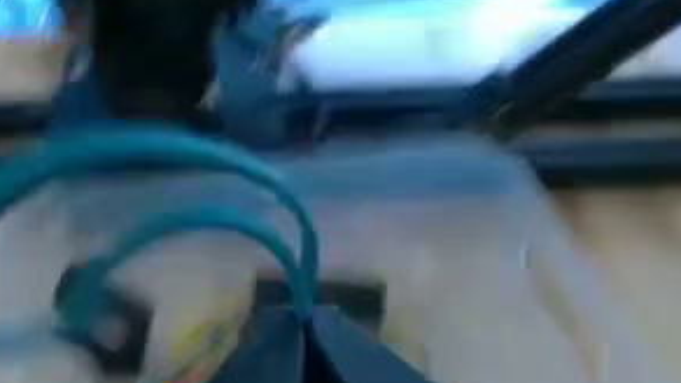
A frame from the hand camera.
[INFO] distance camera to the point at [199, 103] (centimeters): 36
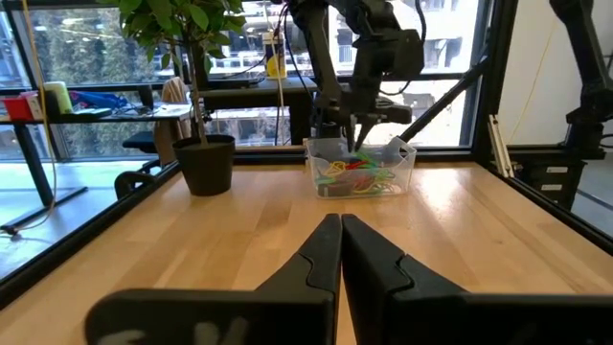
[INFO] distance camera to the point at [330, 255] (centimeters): 7
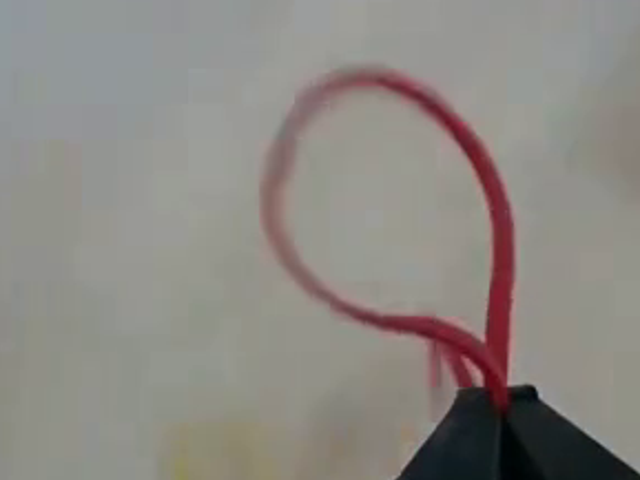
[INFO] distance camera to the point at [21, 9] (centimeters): 24
